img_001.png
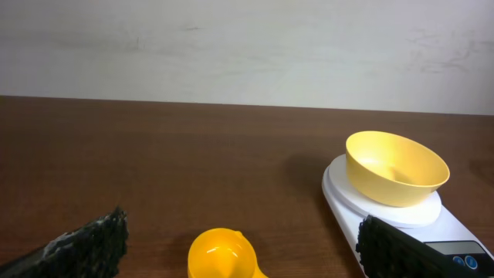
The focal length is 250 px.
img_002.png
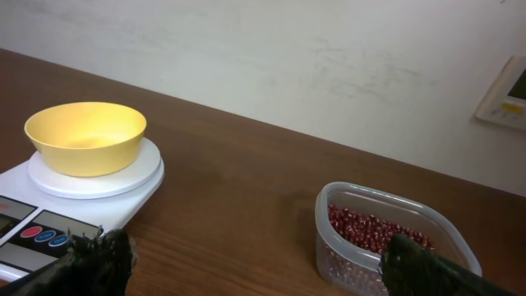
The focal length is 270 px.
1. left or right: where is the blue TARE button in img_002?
left
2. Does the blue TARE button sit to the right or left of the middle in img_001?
right
